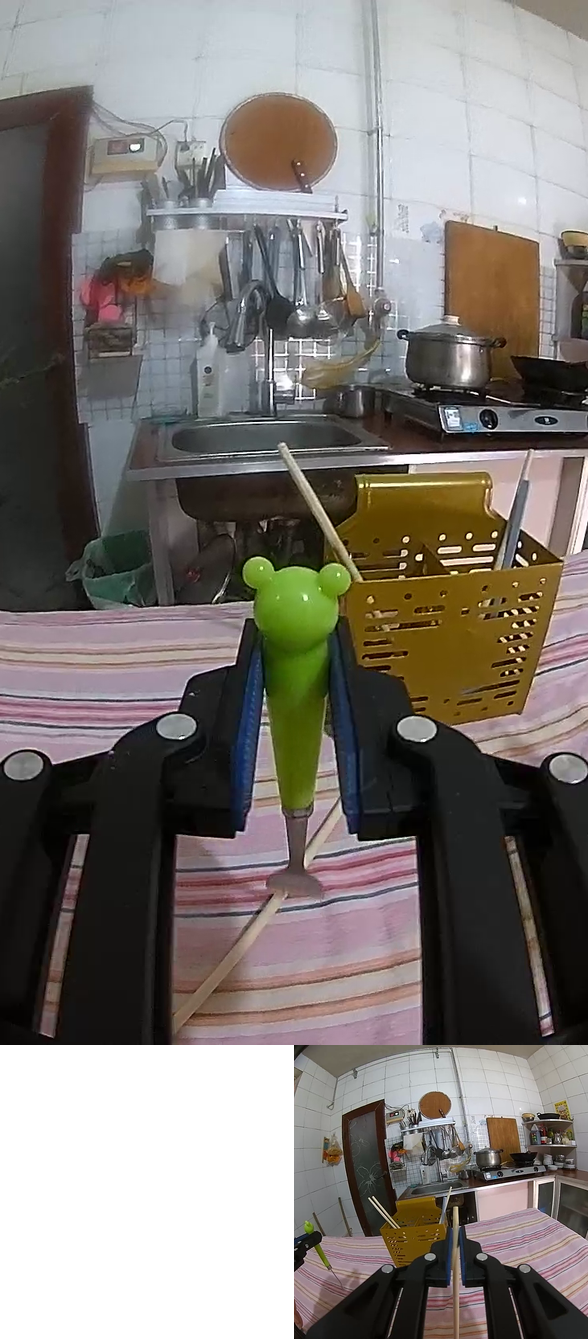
[INFO] the caddy @ [413, 1239] camera depth: 0.29 m.
[INFO] sensor-to-pixel [563, 1268] distance: 0.18 m.
[INFO] Euclidean distance the caddy @ [413, 1239] to pixel [428, 1110]: 1.52 m.
[INFO] real distance pixel [411, 1127] to pixel [529, 1112]: 1.64 m.
[INFO] depth to pixel [468, 1143]: 1.48 m.
[INFO] Euclidean pixel [425, 1287]–pixel [494, 1115]: 1.85 m.
[INFO] more distant of pixel [425, 1287] / pixel [494, 1115]: Pixel [494, 1115].
[INFO] pixel [468, 1143] → pixel [563, 1268] length: 1.49 m.
